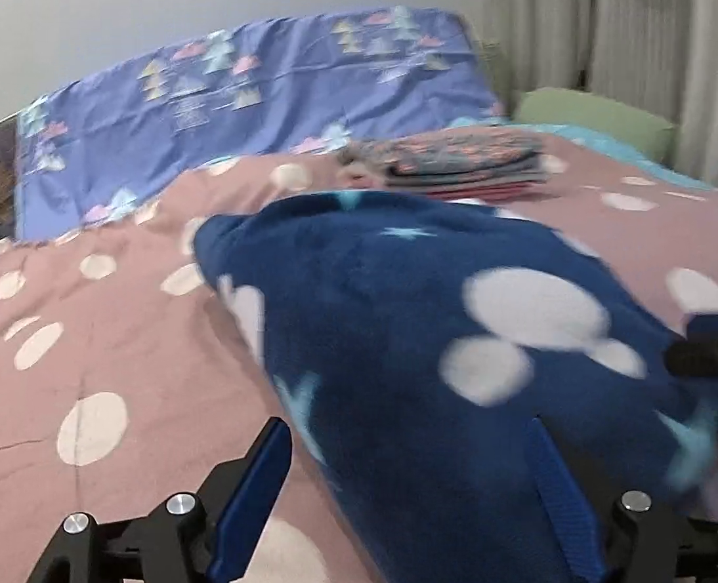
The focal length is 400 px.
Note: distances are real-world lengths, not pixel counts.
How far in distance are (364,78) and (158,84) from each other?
59.1 cm

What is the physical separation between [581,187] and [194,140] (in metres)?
0.909

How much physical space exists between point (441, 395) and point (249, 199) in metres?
0.606

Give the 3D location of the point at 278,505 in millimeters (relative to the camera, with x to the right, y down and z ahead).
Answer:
(-42, 102, 174)

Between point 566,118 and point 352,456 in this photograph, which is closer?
point 352,456

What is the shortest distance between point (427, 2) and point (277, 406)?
1.544m

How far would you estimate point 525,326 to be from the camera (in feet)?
0.472

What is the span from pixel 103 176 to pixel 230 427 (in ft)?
3.190

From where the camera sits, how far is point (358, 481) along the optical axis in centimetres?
12.6

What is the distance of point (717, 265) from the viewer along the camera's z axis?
0.276 meters

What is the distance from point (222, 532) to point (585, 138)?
1.031 meters

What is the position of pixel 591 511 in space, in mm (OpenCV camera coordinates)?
(44, 42, 60)

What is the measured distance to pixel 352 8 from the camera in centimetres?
112.7

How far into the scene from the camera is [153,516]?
0.064 m

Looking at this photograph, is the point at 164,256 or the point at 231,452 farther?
the point at 164,256

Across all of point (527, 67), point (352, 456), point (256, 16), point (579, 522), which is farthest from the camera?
point (527, 67)

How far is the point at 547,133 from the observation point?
0.817 m

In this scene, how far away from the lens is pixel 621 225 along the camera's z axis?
13.76 inches

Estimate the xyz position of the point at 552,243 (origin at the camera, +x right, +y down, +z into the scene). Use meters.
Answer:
(0.102, -0.027, 0.197)

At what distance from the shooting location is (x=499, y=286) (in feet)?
0.528

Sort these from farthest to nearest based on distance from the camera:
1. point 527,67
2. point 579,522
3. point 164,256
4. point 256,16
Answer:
point 527,67, point 256,16, point 164,256, point 579,522

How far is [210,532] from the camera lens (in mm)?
64

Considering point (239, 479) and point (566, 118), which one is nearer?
point (239, 479)
